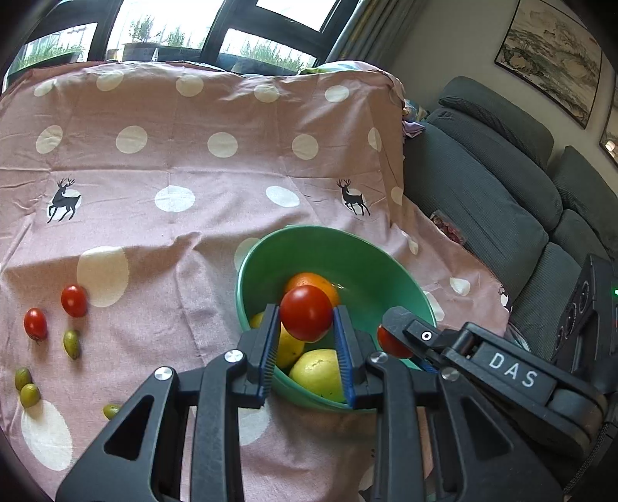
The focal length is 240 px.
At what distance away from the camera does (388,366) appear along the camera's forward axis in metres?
0.071

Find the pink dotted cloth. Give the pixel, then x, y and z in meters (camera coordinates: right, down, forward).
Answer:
[216,115], at (-0.203, -0.300, 0.429)

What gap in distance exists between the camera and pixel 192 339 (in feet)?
0.567

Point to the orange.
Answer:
(315, 279)

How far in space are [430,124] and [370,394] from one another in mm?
979

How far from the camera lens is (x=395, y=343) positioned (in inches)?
5.12

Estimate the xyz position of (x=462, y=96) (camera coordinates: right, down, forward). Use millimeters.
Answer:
(640, -652, 673)

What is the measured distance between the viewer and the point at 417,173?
2.162 feet

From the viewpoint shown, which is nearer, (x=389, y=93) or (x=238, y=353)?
(x=238, y=353)

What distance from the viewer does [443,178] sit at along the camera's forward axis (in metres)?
0.630

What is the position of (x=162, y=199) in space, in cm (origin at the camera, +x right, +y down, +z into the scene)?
(-22.2, -8.1, 30.2)

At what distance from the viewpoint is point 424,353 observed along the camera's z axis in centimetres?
10.4

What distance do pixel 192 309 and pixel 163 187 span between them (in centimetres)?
24.1

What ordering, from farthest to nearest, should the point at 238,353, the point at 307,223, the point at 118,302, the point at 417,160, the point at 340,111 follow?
1. the point at 417,160
2. the point at 340,111
3. the point at 307,223
4. the point at 118,302
5. the point at 238,353

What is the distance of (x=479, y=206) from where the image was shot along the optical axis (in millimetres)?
571

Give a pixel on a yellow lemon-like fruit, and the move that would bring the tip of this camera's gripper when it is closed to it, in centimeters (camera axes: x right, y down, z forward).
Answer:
(318, 372), offset (0.7, 5.6, 3.3)

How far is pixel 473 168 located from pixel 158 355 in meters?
0.903

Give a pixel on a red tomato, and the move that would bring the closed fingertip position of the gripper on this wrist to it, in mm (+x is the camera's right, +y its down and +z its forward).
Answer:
[305,313], offset (-2, -7, -22)

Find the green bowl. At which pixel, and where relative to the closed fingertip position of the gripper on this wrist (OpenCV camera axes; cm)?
(347, 247), offset (4.5, -4.1, 14.8)

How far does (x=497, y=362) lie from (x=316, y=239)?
0.730 ft

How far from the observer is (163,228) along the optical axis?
0.266 meters

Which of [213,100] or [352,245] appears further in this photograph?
[213,100]
